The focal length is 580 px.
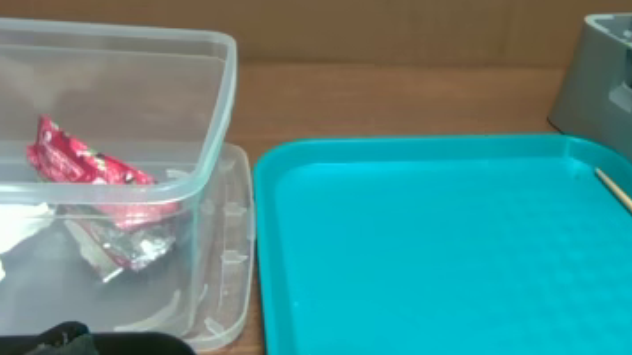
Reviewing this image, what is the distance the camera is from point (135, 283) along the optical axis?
27.9 centimetres

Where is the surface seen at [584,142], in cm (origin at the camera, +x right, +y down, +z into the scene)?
(23.1, -2.9, 47.2)

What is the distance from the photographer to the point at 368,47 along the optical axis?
2.021ft

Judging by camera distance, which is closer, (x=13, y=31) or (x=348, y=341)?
(x=348, y=341)

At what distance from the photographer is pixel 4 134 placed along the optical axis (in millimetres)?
418

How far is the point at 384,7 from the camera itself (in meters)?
0.593

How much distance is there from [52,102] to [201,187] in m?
0.210

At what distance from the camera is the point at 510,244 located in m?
0.375

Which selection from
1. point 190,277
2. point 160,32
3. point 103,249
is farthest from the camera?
point 160,32

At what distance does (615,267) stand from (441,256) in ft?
0.378

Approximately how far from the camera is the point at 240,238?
0.363m

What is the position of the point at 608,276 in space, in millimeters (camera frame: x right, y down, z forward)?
(186, 63, 353)

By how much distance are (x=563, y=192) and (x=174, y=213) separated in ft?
0.997

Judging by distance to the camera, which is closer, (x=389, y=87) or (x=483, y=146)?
(x=483, y=146)

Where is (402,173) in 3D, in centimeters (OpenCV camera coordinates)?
(6.7, -0.3, 44.1)

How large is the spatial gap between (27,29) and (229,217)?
0.574 feet

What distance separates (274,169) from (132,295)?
6.51 inches

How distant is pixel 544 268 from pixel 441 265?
6.7 cm

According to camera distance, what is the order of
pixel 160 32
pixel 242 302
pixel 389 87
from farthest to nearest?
pixel 389 87 > pixel 160 32 > pixel 242 302

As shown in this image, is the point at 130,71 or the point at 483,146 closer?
the point at 130,71

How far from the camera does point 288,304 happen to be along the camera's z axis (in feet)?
1.075

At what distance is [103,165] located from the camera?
1.219ft

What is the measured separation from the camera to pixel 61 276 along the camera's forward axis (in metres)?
0.269
